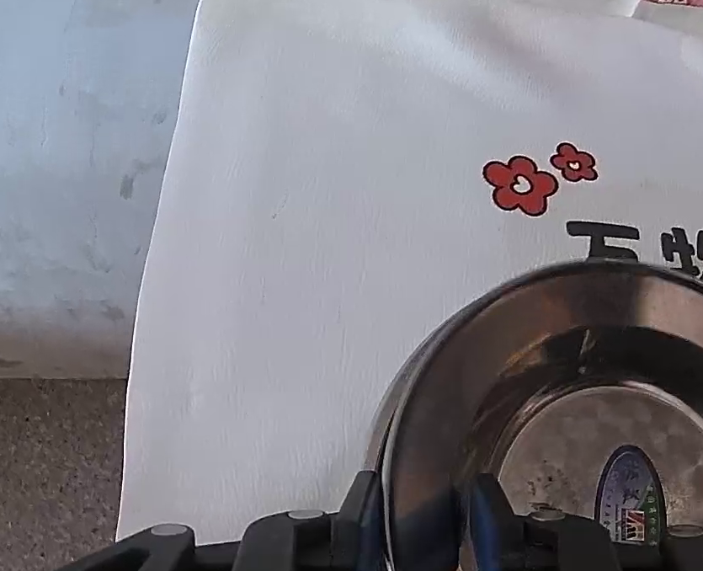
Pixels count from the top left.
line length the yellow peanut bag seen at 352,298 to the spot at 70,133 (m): not in the image
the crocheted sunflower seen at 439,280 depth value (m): no crocheted sunflower visible
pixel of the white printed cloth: 338,164
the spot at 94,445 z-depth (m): 0.83
